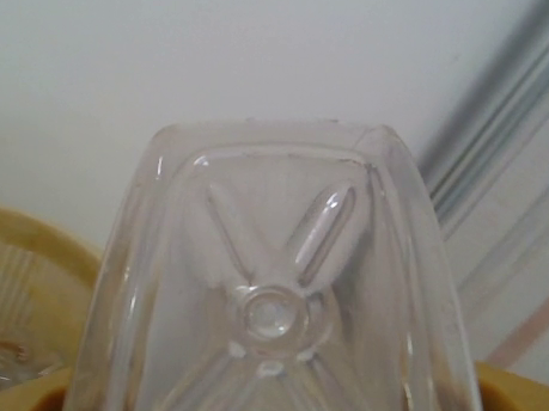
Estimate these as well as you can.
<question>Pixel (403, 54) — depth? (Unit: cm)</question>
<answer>67.0</answer>
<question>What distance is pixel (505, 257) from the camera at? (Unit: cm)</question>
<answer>77.8</answer>
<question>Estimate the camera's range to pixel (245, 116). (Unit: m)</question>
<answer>0.587</answer>
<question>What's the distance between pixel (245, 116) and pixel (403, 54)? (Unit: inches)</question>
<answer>10.3</answer>
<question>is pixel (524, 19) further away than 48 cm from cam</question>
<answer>yes</answer>
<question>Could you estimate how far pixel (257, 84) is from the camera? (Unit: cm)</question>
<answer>56.4</answer>
